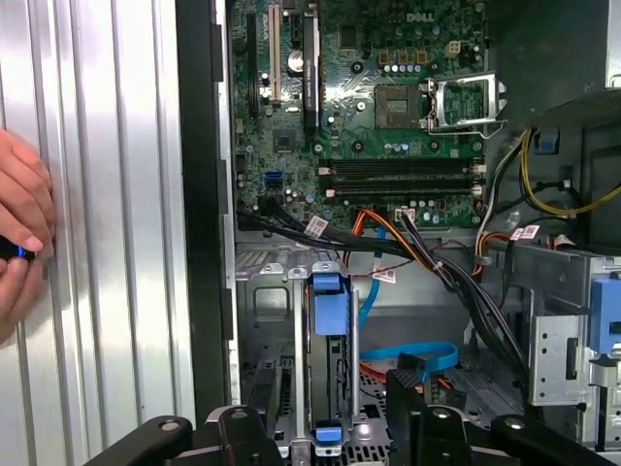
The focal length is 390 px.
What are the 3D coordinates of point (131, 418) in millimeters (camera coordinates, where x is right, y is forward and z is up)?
(-191, 412, -196)

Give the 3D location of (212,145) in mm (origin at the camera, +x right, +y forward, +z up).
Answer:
(-54, 218, 52)

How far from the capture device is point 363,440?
0.282 meters

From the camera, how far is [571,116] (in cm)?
31.5

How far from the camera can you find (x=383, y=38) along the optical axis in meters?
0.365

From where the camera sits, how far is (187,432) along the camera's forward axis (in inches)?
4.01

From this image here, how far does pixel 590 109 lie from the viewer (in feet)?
0.953

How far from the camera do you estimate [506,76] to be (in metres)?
0.347

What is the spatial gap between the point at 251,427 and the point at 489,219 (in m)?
0.339

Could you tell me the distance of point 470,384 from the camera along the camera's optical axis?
0.355m

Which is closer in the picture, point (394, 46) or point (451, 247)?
point (394, 46)

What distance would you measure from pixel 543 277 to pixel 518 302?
1.61 inches

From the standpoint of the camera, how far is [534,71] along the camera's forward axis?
0.306m

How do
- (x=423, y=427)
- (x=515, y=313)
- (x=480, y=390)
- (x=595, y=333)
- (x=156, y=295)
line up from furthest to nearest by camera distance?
(x=156, y=295), (x=480, y=390), (x=515, y=313), (x=595, y=333), (x=423, y=427)

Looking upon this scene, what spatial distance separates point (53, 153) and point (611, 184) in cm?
54.2

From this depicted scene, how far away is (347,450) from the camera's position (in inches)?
10.66

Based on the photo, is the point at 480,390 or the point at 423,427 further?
the point at 480,390

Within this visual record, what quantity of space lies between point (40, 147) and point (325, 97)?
291 millimetres

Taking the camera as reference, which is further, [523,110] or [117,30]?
[117,30]

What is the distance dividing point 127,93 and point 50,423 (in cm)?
35.9

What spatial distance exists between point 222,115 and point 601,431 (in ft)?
1.038

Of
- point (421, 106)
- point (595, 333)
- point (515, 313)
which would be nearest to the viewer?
point (595, 333)

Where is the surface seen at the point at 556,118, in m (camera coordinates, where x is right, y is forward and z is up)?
(0.210, 0.322, 0.100)
